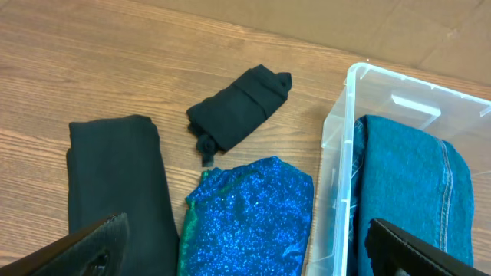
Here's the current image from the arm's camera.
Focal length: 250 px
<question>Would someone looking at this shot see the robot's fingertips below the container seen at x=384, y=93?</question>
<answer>yes</answer>
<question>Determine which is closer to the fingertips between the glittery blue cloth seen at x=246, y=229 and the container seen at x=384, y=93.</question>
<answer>glittery blue cloth</answer>
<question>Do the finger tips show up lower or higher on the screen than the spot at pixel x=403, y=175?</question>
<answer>lower</answer>
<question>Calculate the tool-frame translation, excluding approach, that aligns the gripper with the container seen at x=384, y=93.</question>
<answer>23.3 cm right, 4.3 cm down</answer>
